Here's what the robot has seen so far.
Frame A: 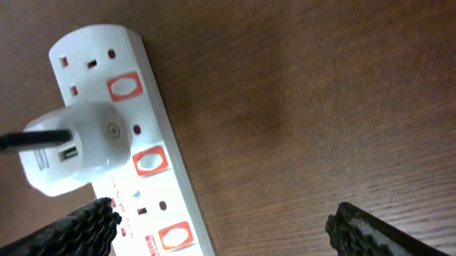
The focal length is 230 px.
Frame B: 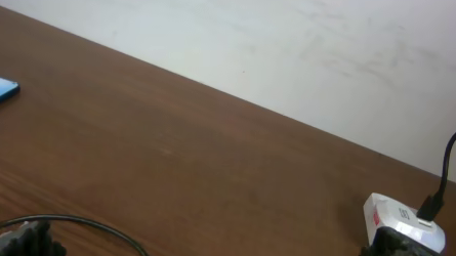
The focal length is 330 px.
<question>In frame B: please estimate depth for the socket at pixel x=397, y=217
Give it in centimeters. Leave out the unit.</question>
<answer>35.3</answer>
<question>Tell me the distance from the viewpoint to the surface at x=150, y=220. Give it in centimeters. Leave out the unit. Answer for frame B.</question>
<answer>32.0</answer>
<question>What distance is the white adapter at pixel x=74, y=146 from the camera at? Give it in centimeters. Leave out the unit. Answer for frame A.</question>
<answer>12.7</answer>
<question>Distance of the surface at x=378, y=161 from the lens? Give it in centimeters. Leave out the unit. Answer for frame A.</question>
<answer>14.5</answer>
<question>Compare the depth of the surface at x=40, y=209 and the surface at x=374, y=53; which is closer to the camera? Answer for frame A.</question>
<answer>surface at x=374, y=53</answer>
